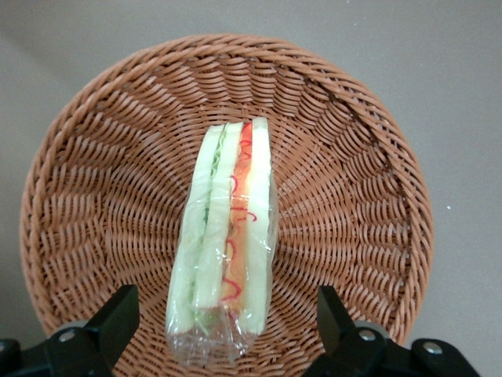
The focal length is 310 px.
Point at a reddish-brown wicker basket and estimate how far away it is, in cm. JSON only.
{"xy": [103, 173], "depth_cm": 24.7}
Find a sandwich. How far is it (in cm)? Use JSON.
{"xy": [226, 236], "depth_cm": 16.1}
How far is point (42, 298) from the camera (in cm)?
22.1
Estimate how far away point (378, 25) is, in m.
0.25
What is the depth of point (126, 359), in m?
0.25
